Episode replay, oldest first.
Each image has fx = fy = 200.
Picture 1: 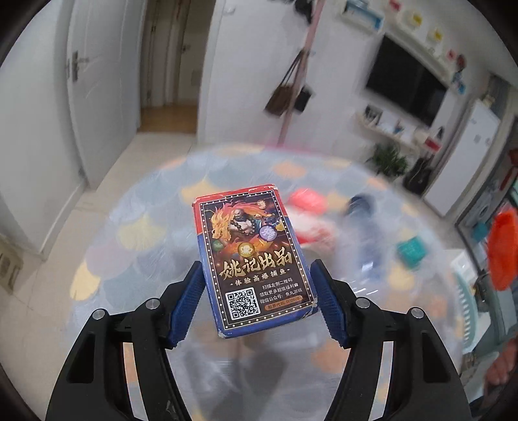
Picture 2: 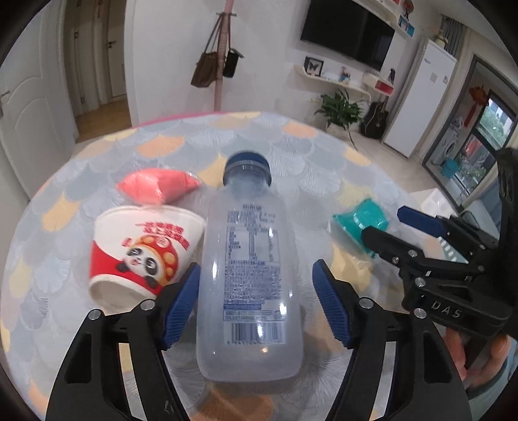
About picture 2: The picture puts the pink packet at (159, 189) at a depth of 124 mm.
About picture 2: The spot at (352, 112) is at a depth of 1633 mm.
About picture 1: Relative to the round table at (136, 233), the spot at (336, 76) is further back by 1129 mm.
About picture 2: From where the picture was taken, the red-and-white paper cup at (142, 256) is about 93 mm away.
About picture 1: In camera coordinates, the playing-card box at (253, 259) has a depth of 110 mm.
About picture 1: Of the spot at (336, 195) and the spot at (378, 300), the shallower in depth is the spot at (378, 300).
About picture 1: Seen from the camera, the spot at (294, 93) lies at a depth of 1230 mm.
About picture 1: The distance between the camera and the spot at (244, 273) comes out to 105 mm.
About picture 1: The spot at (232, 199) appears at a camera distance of 130 mm.
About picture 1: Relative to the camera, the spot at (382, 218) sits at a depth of 294 mm.
